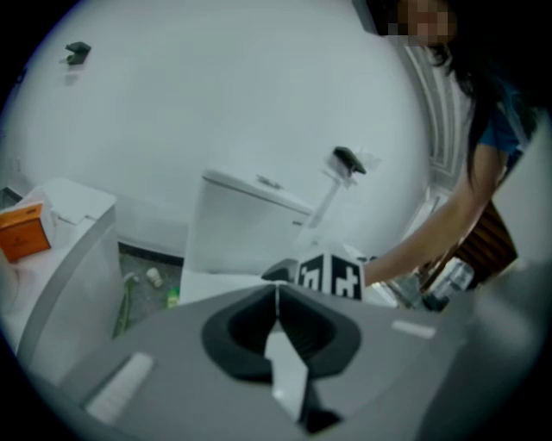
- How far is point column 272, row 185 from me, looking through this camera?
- 15.4 inches.
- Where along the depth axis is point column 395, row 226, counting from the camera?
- 72.8 inches.
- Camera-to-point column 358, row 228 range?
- 50.8 inches.
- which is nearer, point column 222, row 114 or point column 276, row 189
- Point column 276, row 189.
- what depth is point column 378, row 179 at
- 40.4 inches.
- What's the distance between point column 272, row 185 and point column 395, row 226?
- 101.8 inches.
